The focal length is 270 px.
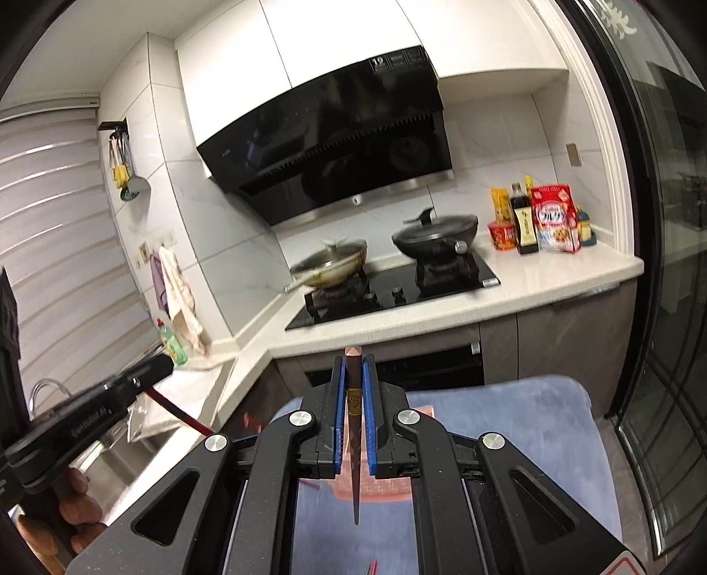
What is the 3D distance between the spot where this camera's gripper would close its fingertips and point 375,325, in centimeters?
68.0

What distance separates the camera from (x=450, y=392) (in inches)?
20.98

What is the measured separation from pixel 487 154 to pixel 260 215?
3.588 ft

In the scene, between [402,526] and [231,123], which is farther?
[231,123]

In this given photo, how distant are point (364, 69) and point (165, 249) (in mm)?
931

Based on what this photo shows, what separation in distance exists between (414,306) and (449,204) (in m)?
0.601

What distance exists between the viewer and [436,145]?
92.0cm

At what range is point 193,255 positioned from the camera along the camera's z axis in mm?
829

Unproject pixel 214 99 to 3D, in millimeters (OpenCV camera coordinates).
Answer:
(-548, -773, 754)

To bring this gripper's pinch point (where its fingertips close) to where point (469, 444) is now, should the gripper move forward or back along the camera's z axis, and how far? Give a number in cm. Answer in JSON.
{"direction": "back", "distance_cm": 6.1}

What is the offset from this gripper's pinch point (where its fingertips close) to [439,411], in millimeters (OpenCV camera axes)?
(165, 189, 364)

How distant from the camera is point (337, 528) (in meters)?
0.316

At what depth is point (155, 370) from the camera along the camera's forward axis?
141 millimetres

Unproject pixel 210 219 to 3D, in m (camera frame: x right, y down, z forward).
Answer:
(-0.558, -0.300, 0.916)

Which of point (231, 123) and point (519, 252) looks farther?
point (519, 252)

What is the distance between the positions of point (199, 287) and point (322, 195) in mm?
644

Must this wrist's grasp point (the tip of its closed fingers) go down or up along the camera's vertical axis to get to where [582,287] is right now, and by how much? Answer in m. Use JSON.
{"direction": "up", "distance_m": 0.066}

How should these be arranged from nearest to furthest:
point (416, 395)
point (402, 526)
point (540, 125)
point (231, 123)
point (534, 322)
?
1. point (402, 526)
2. point (416, 395)
3. point (534, 322)
4. point (231, 123)
5. point (540, 125)

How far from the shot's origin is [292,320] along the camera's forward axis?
1051mm

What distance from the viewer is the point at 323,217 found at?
128.2 cm

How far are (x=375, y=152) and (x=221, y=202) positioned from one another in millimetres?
658

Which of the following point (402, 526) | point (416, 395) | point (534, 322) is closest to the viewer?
point (402, 526)

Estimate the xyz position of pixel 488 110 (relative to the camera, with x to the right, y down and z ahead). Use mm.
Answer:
(600, -844, 915)

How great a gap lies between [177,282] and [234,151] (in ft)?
1.746

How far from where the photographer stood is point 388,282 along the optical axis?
1.081 m

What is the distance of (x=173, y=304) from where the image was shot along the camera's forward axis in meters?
0.863

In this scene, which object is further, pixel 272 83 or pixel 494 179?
pixel 494 179
